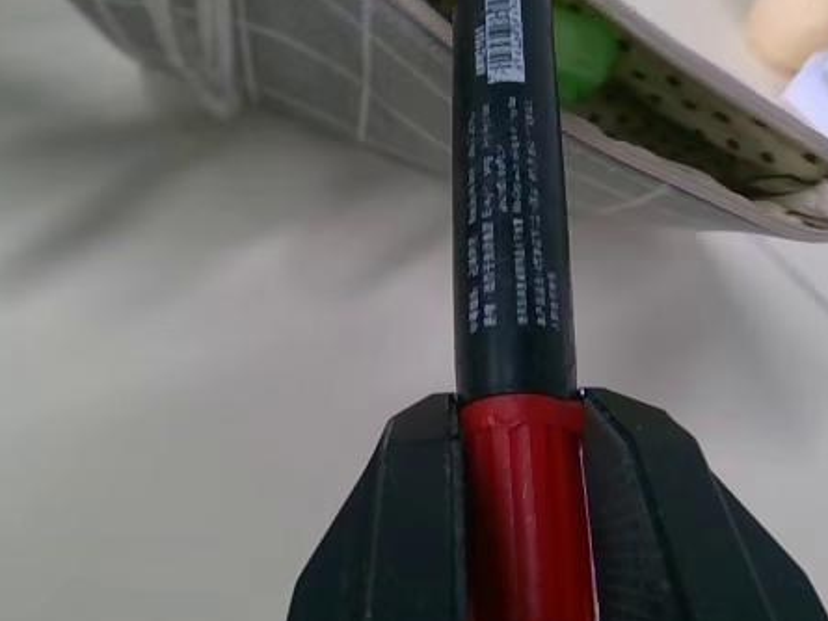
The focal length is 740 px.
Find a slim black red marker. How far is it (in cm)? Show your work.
Location: (514, 313)
Edges: (456, 315), (569, 309)
Span in the image = √((569 − 456)² + (315 − 309)²) = 113 px
Actual span ≈ 1.5 cm
Distance from the camera = focal length × actual span ÷ span in the image = 740 × 1.5 ÷ 113 = 9.8 cm
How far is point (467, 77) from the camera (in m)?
0.113
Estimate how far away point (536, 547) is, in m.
0.082
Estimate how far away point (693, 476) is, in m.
0.074
